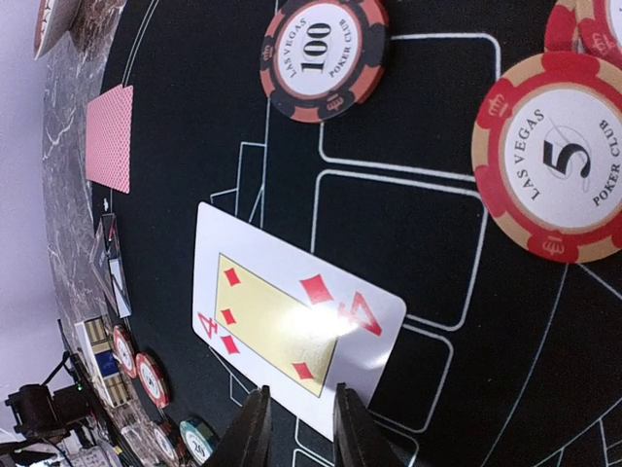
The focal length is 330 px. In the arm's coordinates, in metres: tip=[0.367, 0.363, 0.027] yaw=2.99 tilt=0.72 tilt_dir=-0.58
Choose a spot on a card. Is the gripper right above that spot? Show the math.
Card: pixel (303, 326)
Going straight down, the gripper lands at: (322, 388)
Gap right in the image ~ -0.007 m
Gap up in the image ~ 0.021 m
Image right, in the arm's axes = (cos(yaw), sin(yaw)) = (cos(2.99), sin(2.99)) = (-0.989, 0.151)
Image up, in the arm's axes = (-sin(yaw), cos(yaw)) = (-0.151, -0.989)
Move = gap right * image right + gap up * image up = -0.007 * (-0.989, 0.151) + 0.021 * (-0.151, -0.989) = (0.004, -0.022) m
New position = tip + move = (0.367, 0.363) + (0.004, -0.022) = (0.371, 0.341) m
Length of the move = sqrt(0.004**2 + (-0.022)**2) = 0.022 m
Lined up (within 0.02 m)? 0.022 >= 0.02, so no
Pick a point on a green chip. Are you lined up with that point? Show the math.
Green chip: pixel (199, 438)
Going straight down, the gripper lands at: (322, 388)
Gap right in the image ~ -0.079 m
Gap up in the image ~ -0.073 m
Image right, in the arm's axes = (cos(yaw), sin(yaw)) = (cos(2.99), sin(2.99)) = (-0.989, 0.151)
Image up, in the arm's axes = (-sin(yaw), cos(yaw)) = (-0.151, -0.989)
Move = gap right * image right + gap up * image up = -0.079 * (-0.989, 0.151) + (-0.073) * (-0.151, -0.989) = (0.089, 0.060) m
New position = tip + move = (0.367, 0.363) + (0.089, 0.060) = (0.456, 0.423) m
Length of the move = sqrt(0.089**2 + 0.060**2) = 0.107 m
Lined up (within 0.02 m)? 0.107 >= 0.02, so no
